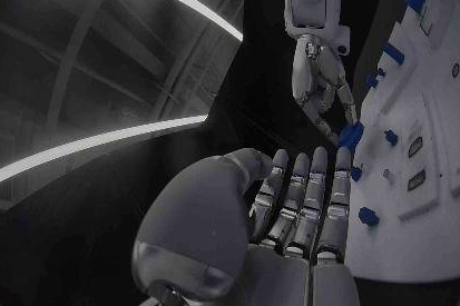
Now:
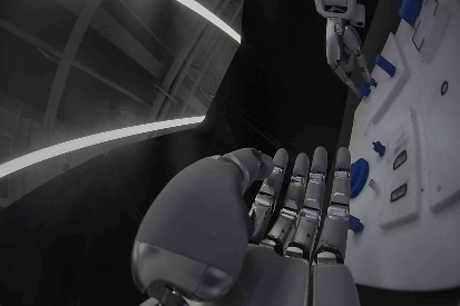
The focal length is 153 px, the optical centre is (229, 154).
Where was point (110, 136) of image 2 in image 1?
[113, 137]
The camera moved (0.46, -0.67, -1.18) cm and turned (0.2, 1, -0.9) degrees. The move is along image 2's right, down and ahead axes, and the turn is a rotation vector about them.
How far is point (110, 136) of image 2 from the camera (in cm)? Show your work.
Same point in image 1: (113, 137)
Lens distortion: too large to triangulate
Depth ≈ 124.8 cm
